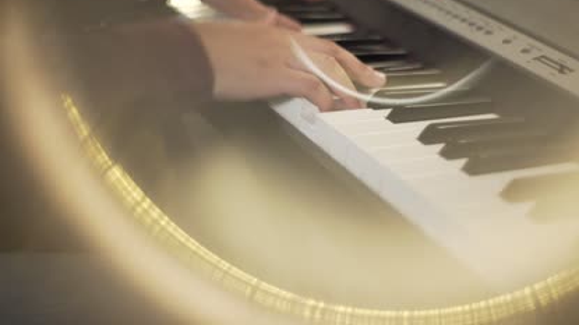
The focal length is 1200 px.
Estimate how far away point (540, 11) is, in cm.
102.6
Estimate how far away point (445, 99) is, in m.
1.030
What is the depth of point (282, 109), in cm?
106.5
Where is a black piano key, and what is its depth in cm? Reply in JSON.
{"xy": [518, 159], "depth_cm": 94.4}
